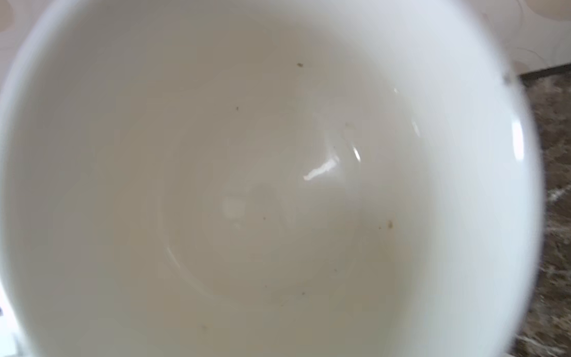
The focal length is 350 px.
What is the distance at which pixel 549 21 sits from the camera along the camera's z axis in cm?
50.0

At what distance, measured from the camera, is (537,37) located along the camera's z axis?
0.526 meters

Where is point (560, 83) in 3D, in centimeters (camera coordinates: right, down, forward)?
(37.8, -12.1, 49.4)

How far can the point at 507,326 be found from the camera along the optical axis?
0.050m

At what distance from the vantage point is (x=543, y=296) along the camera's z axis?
0.366 m

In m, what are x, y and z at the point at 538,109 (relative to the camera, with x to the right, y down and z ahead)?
(0.353, -0.089, 0.499)

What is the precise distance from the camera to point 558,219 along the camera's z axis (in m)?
0.399

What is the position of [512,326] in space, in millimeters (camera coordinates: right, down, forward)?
(33, 20, 50)

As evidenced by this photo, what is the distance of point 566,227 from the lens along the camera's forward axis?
1.275 ft

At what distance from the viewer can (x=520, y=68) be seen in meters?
0.577

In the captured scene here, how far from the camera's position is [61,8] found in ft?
0.172

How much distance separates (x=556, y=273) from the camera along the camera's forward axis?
370 mm
